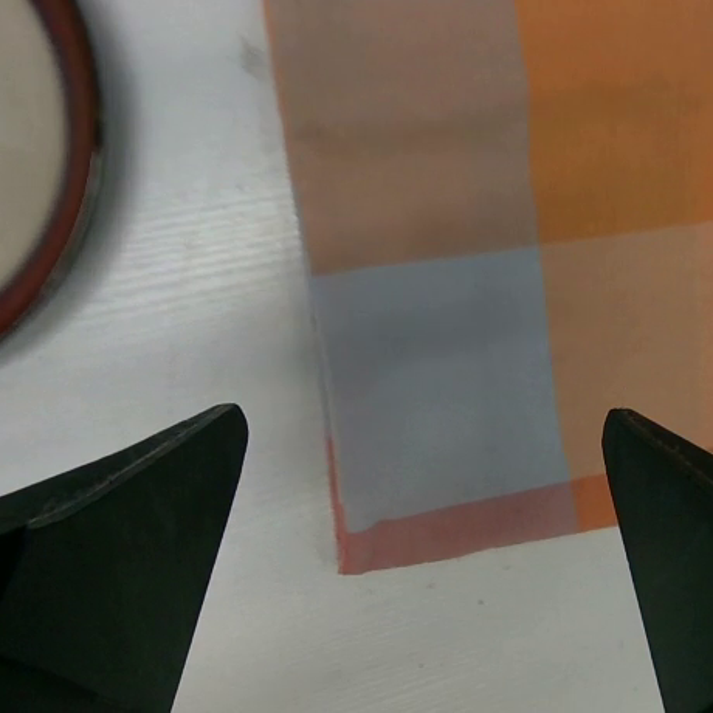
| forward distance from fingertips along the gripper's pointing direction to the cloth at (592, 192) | 0.122 m |
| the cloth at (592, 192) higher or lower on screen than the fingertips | higher |
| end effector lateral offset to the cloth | 0.064 m to the right |
